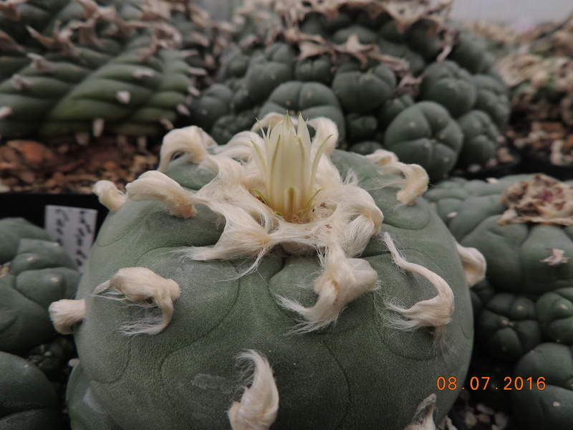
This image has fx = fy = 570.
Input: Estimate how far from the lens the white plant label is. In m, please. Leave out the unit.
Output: 0.173
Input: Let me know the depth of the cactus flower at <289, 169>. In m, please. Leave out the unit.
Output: 0.106
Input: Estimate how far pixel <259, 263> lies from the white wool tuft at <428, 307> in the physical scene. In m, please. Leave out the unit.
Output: 0.031
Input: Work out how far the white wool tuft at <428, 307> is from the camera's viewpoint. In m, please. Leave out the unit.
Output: 0.099
